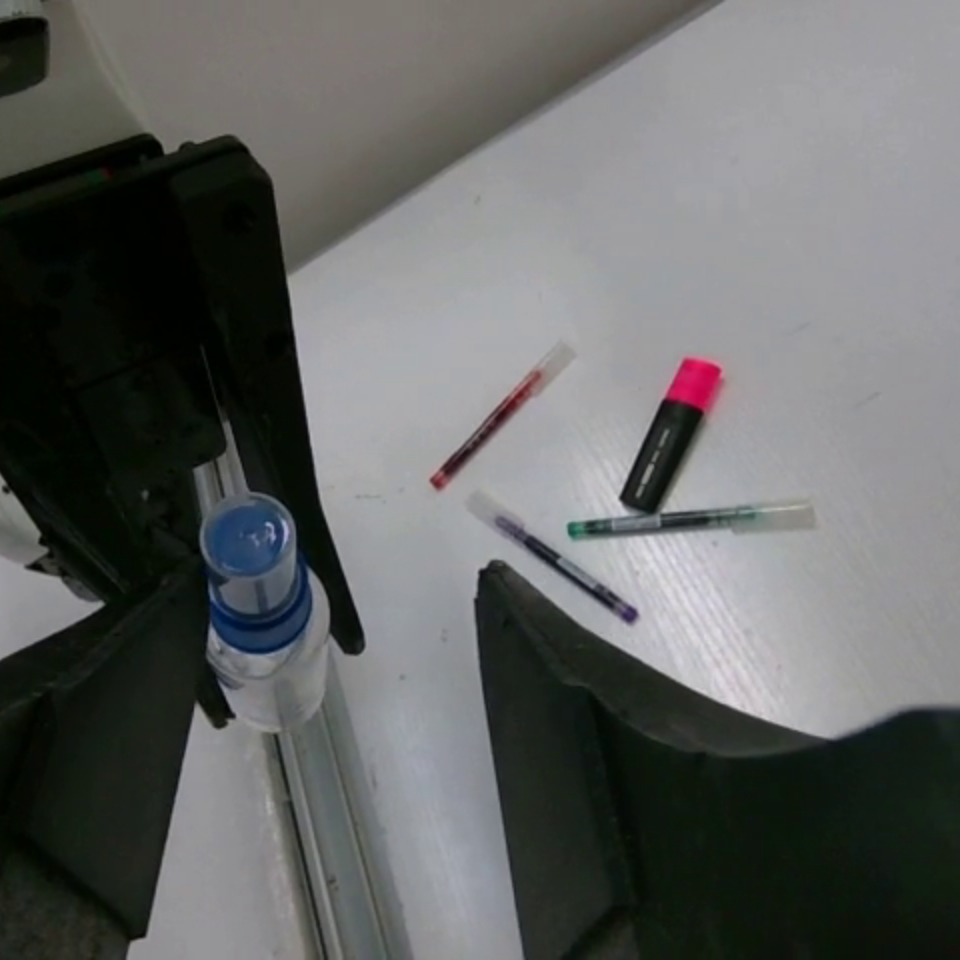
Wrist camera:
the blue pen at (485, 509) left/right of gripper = Right.
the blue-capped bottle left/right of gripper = Left.
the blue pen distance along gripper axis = 10.1 inches.
